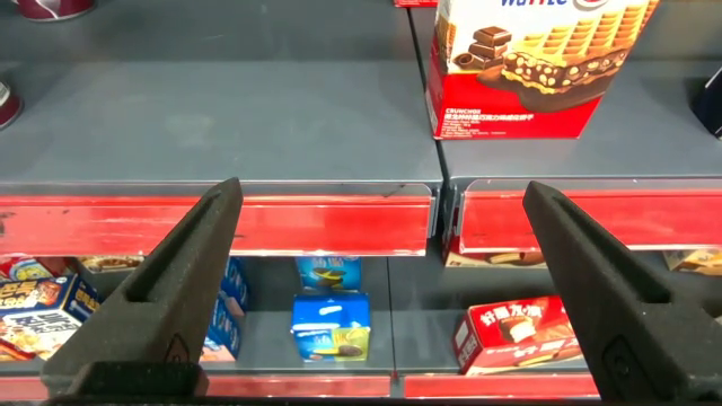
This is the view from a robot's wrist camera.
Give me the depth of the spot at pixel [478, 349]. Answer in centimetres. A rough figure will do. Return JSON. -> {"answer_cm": 46}
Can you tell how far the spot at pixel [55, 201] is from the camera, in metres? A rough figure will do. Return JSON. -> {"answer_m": 0.21}
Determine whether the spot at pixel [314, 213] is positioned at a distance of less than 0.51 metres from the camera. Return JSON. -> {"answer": true}
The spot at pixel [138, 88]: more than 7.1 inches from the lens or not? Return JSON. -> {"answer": true}
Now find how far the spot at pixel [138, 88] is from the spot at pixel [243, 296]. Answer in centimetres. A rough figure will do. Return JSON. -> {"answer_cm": 37}
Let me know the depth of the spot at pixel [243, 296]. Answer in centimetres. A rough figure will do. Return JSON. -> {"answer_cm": 57}
